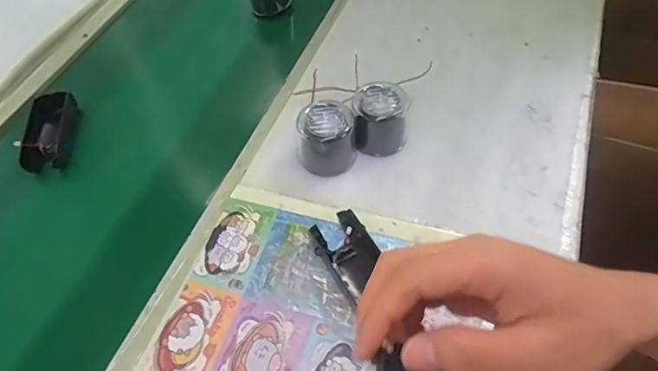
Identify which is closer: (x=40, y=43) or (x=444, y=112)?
(x=444, y=112)

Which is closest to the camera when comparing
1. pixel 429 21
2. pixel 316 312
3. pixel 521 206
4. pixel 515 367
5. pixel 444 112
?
pixel 515 367

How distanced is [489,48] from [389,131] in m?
0.20

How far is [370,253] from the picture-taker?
423 mm

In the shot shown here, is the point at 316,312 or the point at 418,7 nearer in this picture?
the point at 316,312

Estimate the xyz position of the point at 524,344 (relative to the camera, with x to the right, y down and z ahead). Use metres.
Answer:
(0.086, 0.070, 0.214)

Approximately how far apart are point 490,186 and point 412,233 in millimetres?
98

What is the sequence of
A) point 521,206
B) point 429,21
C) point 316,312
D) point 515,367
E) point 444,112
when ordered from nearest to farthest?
point 515,367
point 316,312
point 521,206
point 444,112
point 429,21

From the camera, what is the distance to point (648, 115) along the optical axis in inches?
29.68

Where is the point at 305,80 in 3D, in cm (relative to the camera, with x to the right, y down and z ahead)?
(-2.8, -12.2, 56.0)

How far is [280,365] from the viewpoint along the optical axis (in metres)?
0.39

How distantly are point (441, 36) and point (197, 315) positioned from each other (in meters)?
0.43

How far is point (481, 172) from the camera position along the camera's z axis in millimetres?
485

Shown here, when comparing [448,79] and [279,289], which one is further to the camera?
[448,79]

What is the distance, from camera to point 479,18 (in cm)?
62.0

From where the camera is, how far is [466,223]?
1.490 feet

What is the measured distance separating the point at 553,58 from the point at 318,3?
587 mm

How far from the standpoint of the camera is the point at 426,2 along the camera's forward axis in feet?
2.15

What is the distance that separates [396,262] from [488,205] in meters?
0.26

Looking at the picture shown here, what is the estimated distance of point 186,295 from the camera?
421mm

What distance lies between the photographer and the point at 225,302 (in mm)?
417

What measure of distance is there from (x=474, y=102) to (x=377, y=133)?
0.13 meters

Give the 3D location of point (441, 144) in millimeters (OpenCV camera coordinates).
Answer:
(119, -44, 511)
